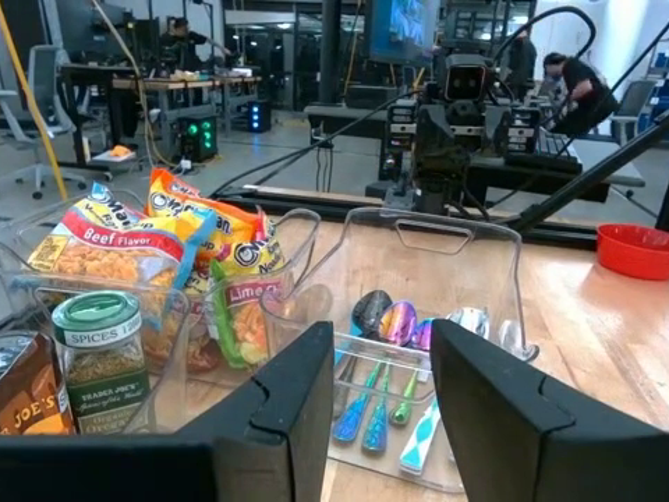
Hey, which is nearer the camera, point x=368, y=103 or point x=255, y=99? Answer in a sentence.
Comparing point x=368, y=103 and point x=255, y=99, the smaller distance from the camera belongs to point x=368, y=103.
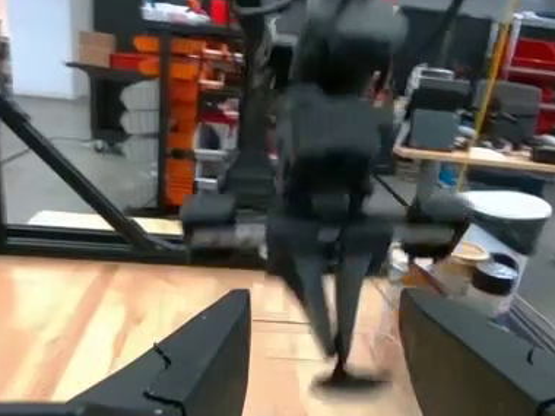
Hey, which is nearer the camera, point x=129, y=27 or point x=16, y=37? Answer in a sentence.
Comparing point x=129, y=27 and point x=16, y=37, the smaller distance from the camera belongs to point x=129, y=27.
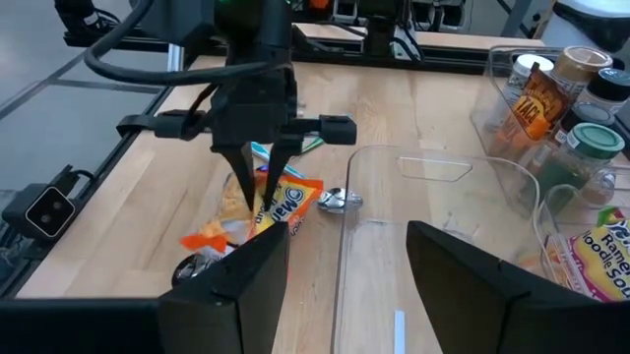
Hey, which is nearer the camera, point x=490, y=327 or point x=29, y=58? Answer in a sentence.
Comparing point x=490, y=327 and point x=29, y=58, the smaller distance from the camera belongs to point x=490, y=327.
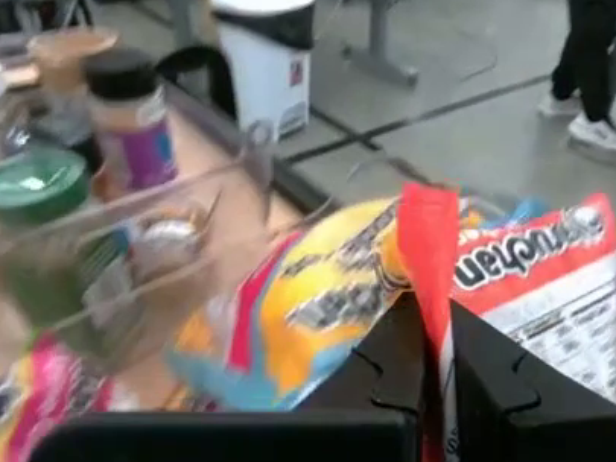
Hey, which is nearer the camera, point x=245, y=370 or point x=615, y=167? Answer in a sentence.
Comparing point x=245, y=370 and point x=615, y=167, the smaller distance from the camera belongs to point x=245, y=370.
